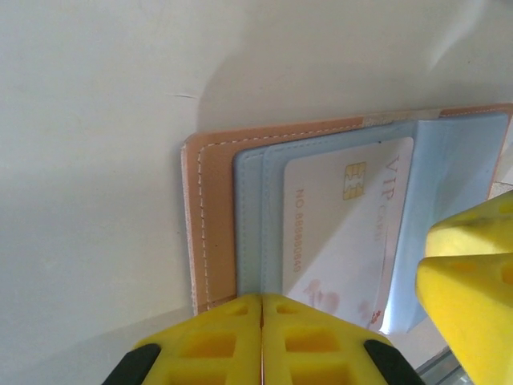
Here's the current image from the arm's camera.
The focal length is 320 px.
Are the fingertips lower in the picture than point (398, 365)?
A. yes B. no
B
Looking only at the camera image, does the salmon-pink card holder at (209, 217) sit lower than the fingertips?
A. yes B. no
B
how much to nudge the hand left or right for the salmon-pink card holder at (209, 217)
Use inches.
left 0.5 in
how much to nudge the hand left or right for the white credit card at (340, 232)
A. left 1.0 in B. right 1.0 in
B
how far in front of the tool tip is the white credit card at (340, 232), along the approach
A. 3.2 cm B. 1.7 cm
B
